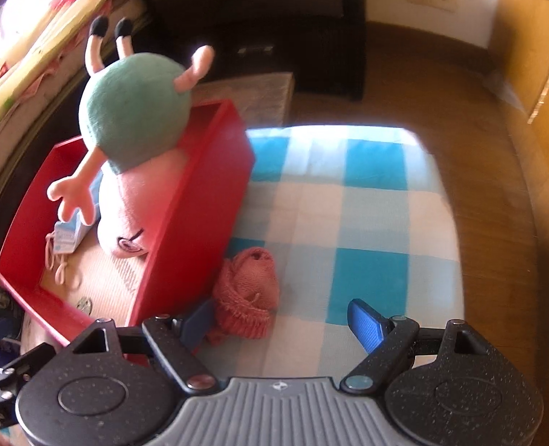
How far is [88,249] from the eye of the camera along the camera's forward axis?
0.236 meters

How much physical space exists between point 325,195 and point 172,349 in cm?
17.9

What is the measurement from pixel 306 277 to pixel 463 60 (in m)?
1.047

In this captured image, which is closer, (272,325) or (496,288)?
(272,325)

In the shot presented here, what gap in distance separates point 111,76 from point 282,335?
20.2 centimetres

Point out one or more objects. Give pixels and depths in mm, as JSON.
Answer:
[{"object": "blue-and-white checked cloth", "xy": [371, 220], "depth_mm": 201}, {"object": "pink knitted ball", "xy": [249, 285], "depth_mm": 172}]

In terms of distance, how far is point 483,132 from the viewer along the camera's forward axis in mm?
545

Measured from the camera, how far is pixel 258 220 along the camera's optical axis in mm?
223

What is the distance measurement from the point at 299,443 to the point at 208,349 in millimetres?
163

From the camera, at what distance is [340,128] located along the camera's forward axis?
254mm

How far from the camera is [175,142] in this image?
163 mm

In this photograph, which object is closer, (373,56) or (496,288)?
(496,288)

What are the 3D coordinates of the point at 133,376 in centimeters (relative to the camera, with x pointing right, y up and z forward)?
(-3.5, -3.7, 5.2)

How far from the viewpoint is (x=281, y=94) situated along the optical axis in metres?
0.330

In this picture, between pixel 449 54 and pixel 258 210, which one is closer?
pixel 258 210

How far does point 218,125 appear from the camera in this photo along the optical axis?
6.76 inches

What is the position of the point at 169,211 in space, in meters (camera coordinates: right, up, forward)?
(-0.060, 0.007, 0.146)

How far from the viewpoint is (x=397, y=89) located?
0.659m
